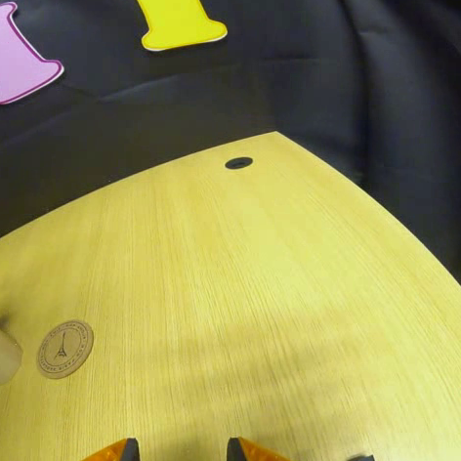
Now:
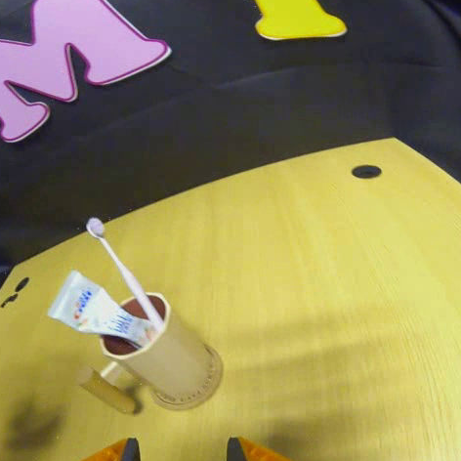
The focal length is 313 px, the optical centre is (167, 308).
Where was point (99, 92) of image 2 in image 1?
[1, 110]
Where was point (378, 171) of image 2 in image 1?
[250, 161]
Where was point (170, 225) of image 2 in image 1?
[63, 228]
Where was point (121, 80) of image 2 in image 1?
[20, 99]
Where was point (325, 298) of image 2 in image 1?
[185, 274]
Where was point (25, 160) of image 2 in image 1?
out of view
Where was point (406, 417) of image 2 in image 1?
[262, 367]
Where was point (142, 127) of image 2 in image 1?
[37, 140]
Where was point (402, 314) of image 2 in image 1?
[256, 278]
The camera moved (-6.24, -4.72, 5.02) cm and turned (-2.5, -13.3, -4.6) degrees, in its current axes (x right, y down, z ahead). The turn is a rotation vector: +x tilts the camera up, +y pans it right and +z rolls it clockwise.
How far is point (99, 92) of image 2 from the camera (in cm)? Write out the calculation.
Same point in image 1: (1, 110)
Lens distortion: too large to triangulate
Estimated depth ≈ 42.2 cm
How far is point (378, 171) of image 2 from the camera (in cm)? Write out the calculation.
Same point in image 1: (250, 161)
Lens distortion: too large to triangulate
Estimated depth ≈ 39.5 cm
